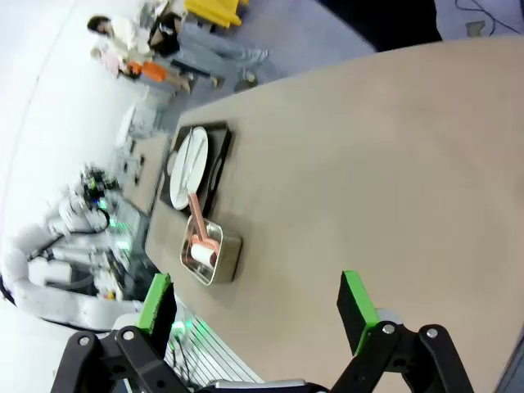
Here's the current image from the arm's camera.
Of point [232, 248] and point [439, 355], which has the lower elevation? Point [232, 248].
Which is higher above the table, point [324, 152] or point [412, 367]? Point [412, 367].
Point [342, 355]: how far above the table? Approx. 0.0 centimeters.
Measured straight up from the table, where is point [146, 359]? Approx. 32.1 centimeters.
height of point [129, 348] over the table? Approx. 32.5 centimeters.
